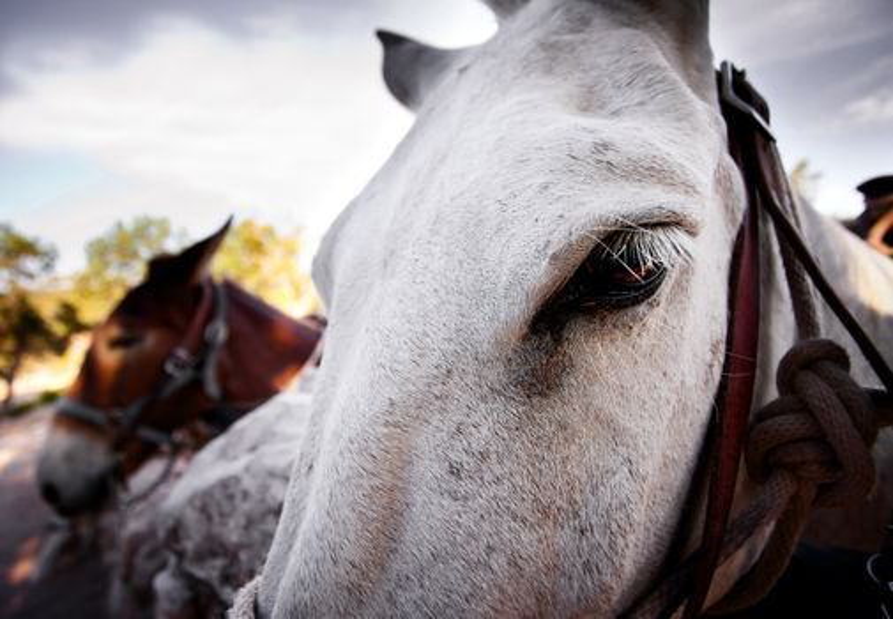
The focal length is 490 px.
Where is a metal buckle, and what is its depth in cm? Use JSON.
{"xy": [738, 101], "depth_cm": 36.2}
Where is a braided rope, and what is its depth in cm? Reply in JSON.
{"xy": [803, 457], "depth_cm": 30.5}
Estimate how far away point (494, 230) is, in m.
0.27
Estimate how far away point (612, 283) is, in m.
0.27
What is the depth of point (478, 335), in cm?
26.7
